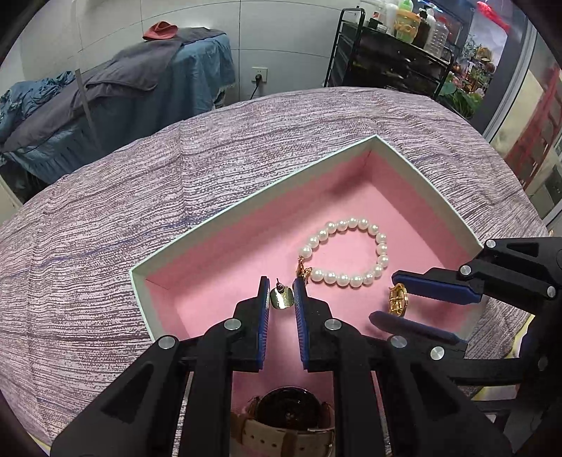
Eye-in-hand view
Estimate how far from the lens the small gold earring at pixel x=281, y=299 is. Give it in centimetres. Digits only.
12.6
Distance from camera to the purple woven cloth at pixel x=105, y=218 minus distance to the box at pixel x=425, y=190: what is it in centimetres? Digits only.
3.7
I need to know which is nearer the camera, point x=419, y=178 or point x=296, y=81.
point x=419, y=178
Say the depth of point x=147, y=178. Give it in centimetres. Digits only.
19.4
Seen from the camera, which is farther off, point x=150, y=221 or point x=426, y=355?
point x=150, y=221
